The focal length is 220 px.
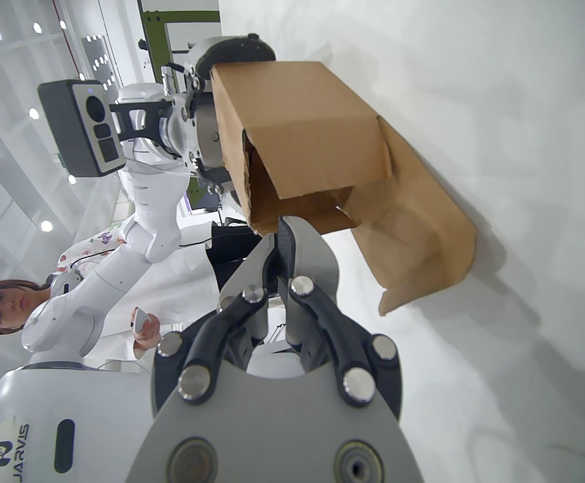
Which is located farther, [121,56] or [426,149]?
[121,56]

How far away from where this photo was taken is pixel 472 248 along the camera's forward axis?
90 mm

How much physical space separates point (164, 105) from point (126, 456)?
0.484 m

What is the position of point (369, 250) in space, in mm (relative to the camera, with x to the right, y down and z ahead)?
(61, 14, 160)

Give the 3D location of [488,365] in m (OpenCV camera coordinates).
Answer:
(0.097, 0.065, 0.094)

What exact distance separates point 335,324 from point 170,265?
33.77 inches

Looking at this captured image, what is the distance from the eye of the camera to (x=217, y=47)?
0.124 meters

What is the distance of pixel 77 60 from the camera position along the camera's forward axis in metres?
4.723

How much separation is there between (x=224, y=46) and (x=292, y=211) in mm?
113

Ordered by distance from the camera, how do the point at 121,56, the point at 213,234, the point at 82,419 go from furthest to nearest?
the point at 121,56 → the point at 213,234 → the point at 82,419

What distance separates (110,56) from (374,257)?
765.3 cm

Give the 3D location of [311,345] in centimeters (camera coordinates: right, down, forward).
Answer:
(1.0, 4.3, 8.1)

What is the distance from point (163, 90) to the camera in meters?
0.229

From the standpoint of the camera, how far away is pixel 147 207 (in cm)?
39.0

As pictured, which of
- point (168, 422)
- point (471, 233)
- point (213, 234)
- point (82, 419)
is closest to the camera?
point (168, 422)

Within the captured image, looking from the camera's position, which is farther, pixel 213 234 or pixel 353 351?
pixel 213 234

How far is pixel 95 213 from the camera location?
5301mm

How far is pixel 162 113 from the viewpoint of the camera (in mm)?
218

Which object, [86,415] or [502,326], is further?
[86,415]

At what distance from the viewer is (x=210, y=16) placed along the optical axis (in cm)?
57.8

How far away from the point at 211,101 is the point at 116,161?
3.54 inches

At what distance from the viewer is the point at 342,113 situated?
11.5cm

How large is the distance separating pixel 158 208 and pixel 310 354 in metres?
0.417
